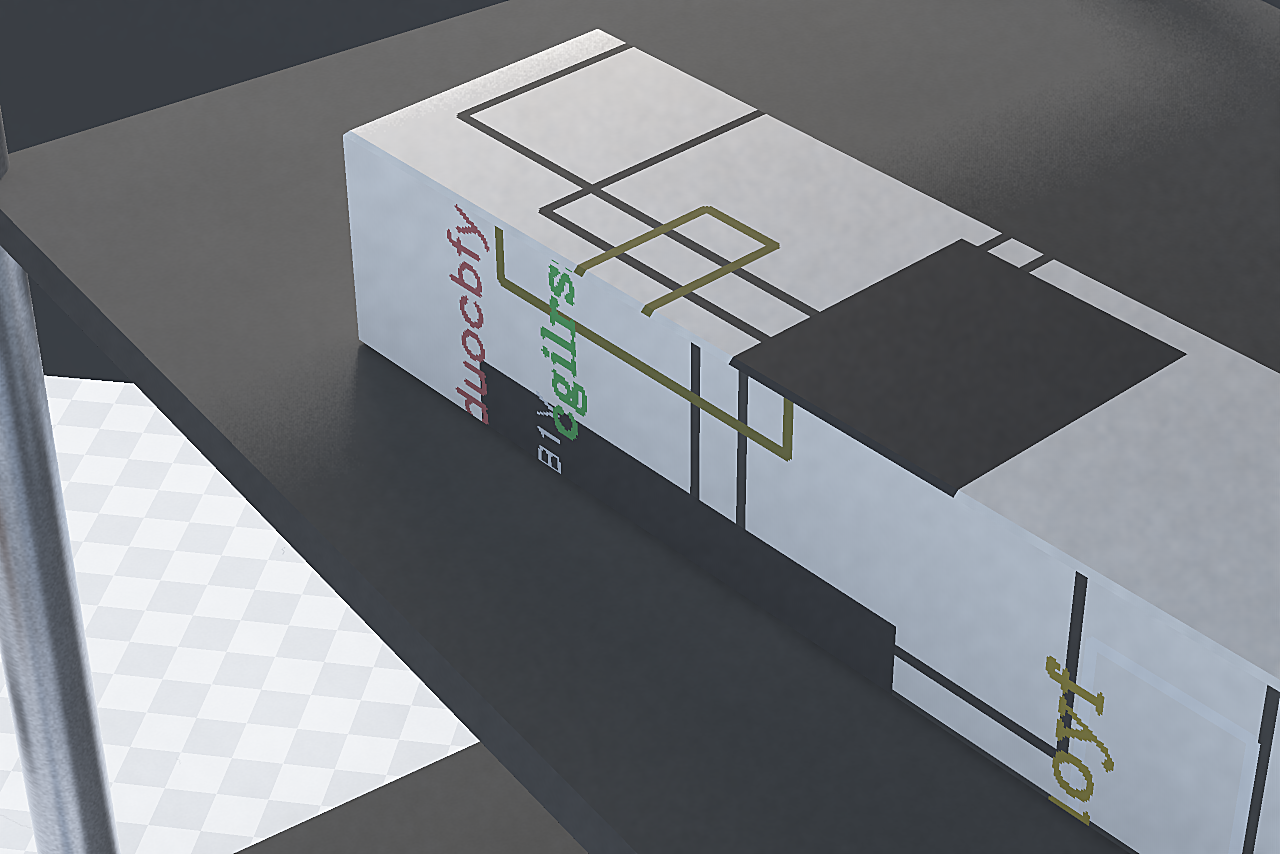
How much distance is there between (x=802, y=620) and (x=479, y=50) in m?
0.178

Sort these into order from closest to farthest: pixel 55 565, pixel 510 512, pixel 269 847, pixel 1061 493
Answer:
pixel 1061 493 → pixel 510 512 → pixel 55 565 → pixel 269 847

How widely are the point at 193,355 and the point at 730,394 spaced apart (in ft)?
0.343

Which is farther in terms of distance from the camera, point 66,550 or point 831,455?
point 66,550

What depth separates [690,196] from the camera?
379 millimetres

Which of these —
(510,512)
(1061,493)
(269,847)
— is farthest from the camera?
(269,847)

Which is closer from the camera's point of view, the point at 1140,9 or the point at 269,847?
the point at 1140,9

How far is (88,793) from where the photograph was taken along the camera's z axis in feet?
1.766

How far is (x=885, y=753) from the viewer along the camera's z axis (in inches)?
13.38

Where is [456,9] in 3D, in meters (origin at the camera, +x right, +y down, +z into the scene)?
(-0.059, -0.135, 0.870)

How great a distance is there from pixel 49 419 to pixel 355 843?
0.137 meters

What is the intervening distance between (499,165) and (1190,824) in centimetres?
14.0

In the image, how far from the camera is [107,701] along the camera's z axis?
2.089 feet

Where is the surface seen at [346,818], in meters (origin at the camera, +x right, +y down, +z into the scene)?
(-0.064, 0.086, 0.591)

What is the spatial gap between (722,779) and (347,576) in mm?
68

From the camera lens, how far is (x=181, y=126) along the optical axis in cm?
47.5

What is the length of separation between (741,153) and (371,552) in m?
0.079

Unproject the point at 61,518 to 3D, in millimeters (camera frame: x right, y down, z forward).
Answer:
(-108, 17, 504)

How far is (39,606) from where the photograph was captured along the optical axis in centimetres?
50.8

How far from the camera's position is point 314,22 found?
881 millimetres

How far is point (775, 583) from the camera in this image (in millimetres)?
358

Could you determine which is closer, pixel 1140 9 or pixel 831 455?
pixel 831 455

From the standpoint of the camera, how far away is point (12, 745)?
2.048 ft
